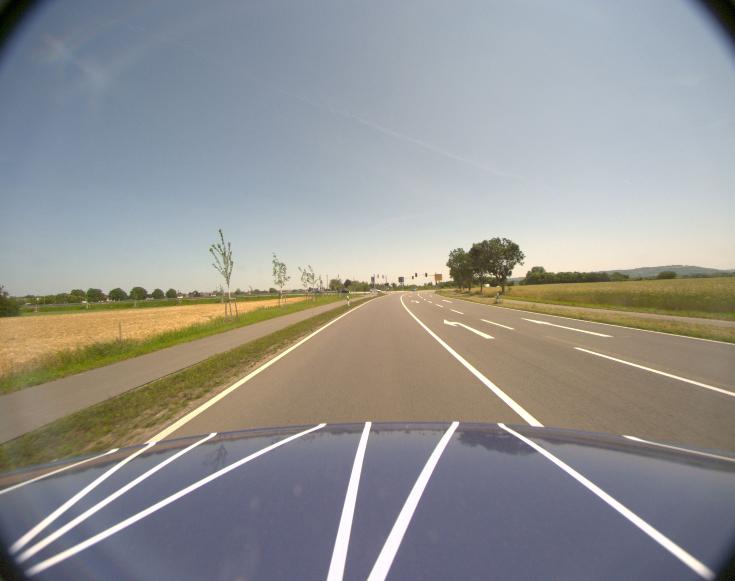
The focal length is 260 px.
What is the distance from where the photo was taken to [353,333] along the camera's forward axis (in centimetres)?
993

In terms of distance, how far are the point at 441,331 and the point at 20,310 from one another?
82.8m

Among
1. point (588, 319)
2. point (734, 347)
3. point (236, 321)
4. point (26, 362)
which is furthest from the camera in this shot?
point (236, 321)

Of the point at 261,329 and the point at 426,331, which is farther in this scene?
the point at 261,329

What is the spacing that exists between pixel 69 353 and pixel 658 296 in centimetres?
2874

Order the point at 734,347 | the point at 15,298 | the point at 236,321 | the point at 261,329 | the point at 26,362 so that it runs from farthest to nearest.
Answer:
the point at 15,298 > the point at 236,321 > the point at 261,329 > the point at 26,362 > the point at 734,347

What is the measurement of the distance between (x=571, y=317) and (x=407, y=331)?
29.7 ft

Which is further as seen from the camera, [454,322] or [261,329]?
[261,329]

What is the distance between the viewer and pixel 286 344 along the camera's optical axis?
315 inches

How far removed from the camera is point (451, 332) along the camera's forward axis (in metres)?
9.76

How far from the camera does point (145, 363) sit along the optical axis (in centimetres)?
852

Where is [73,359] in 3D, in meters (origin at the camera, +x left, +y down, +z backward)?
(9.66, 2.16, -8.44)

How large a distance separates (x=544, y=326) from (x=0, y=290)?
87392 mm

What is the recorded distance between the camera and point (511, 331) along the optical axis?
30.8ft

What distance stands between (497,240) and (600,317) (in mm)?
31507

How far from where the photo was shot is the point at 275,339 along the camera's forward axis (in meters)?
8.97

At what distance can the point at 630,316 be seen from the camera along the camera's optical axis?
1383cm

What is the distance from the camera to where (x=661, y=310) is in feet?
50.4

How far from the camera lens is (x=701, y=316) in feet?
39.6

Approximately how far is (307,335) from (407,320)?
5.65 m

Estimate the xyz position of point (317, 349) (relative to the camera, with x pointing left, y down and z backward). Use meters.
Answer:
(1.46, 1.58, -7.32)

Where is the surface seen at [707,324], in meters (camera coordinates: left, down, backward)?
(-13.90, 1.29, -10.58)

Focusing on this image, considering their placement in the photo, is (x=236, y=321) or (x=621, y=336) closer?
(x=621, y=336)
